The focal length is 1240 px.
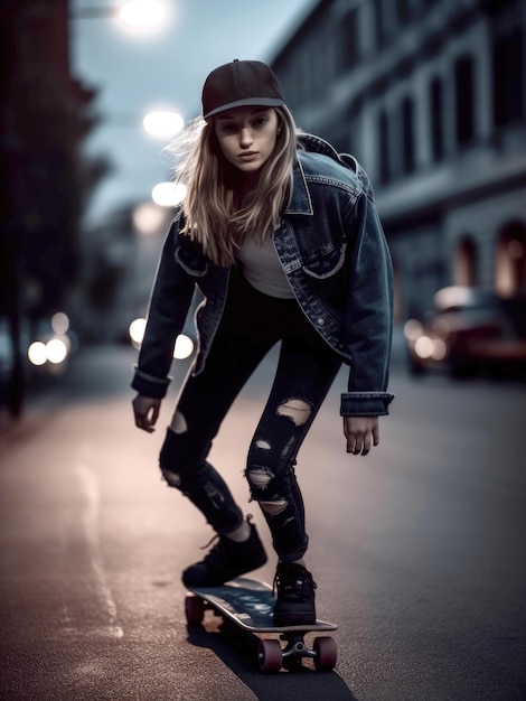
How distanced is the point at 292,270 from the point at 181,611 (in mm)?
1597

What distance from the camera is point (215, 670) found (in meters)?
3.89

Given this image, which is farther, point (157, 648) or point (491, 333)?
point (491, 333)

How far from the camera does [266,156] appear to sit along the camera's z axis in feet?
12.8

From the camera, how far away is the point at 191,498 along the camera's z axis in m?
4.38

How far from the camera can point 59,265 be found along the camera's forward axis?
3794 cm

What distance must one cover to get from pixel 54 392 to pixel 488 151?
1449 centimetres

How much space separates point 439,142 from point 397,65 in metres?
4.24

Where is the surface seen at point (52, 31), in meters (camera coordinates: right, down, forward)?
(-9.72, -14.67, 57.22)

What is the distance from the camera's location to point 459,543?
631 cm

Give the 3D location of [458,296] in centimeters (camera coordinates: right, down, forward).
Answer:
(341, -95, 2169)

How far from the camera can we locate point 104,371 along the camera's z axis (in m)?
30.3

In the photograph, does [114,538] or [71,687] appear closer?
[71,687]

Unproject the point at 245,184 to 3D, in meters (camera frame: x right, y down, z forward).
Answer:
(-0.06, -0.54, 4.02)

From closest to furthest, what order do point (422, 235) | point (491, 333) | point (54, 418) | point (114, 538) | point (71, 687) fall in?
point (71, 687)
point (114, 538)
point (54, 418)
point (491, 333)
point (422, 235)

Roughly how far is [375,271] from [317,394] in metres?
0.46

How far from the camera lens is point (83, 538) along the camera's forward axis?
6.56 metres

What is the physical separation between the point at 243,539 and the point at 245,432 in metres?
8.32

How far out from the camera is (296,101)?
52406 mm

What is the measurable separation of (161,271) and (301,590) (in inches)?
46.6

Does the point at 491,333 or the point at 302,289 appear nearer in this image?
the point at 302,289

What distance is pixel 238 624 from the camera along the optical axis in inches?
154

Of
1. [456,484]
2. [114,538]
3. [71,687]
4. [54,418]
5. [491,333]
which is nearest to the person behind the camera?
[71,687]
